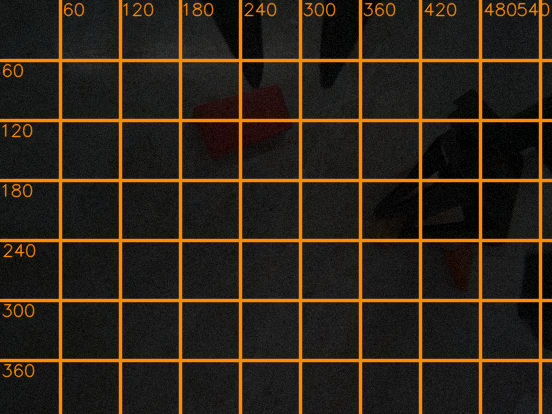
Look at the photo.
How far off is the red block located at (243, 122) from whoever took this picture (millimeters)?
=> approximately 154 millimetres
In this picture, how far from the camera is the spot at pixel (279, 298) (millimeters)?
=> approximately 180 millimetres
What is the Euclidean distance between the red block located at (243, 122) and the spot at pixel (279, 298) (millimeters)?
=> approximately 123 millimetres
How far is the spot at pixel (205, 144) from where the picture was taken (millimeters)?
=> approximately 150 millimetres
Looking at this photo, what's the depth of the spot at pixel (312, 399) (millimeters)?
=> approximately 190 millimetres
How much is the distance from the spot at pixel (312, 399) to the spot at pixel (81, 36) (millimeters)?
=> approximately 278 millimetres
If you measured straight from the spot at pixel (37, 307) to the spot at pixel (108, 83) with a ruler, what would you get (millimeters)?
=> approximately 117 millimetres
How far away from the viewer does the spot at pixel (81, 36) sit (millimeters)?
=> approximately 133 millimetres
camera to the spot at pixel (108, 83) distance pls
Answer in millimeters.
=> approximately 138 millimetres
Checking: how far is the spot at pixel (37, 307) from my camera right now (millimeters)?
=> approximately 126 millimetres
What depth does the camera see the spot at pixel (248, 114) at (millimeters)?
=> approximately 155 millimetres
